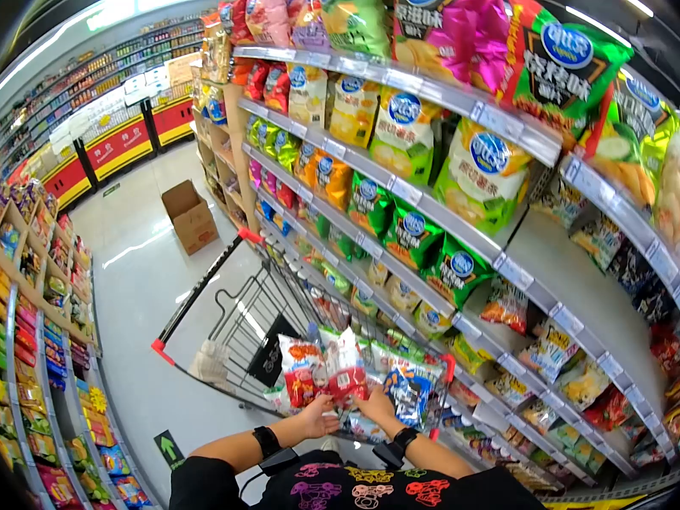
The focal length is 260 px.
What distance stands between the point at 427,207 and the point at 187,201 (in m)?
2.051

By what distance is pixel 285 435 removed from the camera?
39.1 centimetres

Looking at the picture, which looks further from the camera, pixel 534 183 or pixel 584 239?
pixel 534 183

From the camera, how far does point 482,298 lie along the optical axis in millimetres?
669

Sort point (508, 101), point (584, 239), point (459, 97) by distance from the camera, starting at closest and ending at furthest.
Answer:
1. point (508, 101)
2. point (459, 97)
3. point (584, 239)

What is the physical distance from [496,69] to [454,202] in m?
0.315

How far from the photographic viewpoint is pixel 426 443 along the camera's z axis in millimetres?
407

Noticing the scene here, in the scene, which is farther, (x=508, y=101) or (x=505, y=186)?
(x=505, y=186)

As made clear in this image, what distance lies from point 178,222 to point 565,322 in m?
2.074

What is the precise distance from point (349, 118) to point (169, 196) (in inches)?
71.78

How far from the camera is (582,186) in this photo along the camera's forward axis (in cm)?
26.6

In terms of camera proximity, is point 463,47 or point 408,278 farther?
point 408,278

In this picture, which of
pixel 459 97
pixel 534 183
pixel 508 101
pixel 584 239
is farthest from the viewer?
pixel 534 183

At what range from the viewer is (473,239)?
50.6 cm

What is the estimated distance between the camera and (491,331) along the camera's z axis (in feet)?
1.989

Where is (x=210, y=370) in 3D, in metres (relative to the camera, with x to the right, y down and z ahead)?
(-0.341, 0.301, 0.583)

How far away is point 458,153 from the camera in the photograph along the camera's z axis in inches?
18.00

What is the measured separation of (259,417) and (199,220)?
56.10 inches

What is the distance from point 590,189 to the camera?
25.6 centimetres

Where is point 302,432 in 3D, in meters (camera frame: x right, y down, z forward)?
(-0.074, 0.336, 0.412)

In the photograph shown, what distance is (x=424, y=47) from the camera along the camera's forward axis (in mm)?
343

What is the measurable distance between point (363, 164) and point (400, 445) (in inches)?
25.72

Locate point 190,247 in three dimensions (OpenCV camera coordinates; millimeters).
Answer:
(-1160, -59, 1808)
